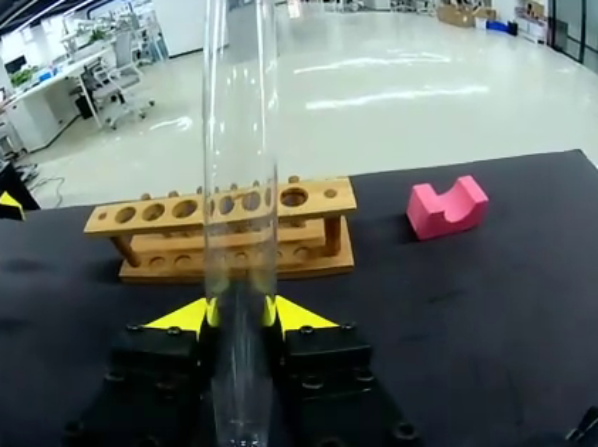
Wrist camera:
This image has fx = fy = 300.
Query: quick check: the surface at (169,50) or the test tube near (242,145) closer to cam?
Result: the test tube near (242,145)
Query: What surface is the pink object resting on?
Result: The pink object is resting on the black tabletop.
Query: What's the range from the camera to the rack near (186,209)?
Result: 0.24m
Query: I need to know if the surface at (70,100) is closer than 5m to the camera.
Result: yep
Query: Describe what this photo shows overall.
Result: A gripper with black and yellow fingers holds a clear, transparent tube upright over a black tabletop. A wooden rack with a row of holes and a pink object with a notch in it are on the table. Behind them is a bright office with a shiny pale floor, desks and chairs.
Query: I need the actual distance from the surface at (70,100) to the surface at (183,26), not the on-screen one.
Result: 2.21m
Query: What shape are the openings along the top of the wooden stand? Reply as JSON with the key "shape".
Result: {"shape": "round"}
